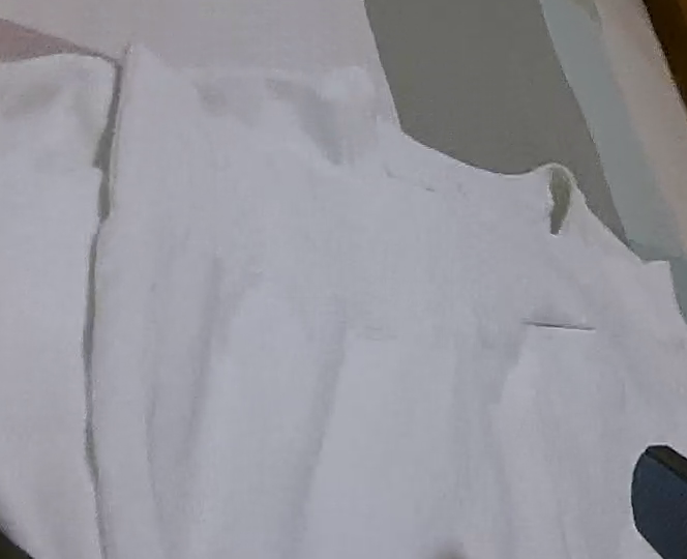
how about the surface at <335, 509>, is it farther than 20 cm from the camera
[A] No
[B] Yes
[A]
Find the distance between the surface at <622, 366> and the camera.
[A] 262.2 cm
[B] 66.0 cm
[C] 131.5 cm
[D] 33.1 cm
[D]
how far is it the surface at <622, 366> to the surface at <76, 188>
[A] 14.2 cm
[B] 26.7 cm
[B]
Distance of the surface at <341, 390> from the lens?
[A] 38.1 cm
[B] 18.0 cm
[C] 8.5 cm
[B]
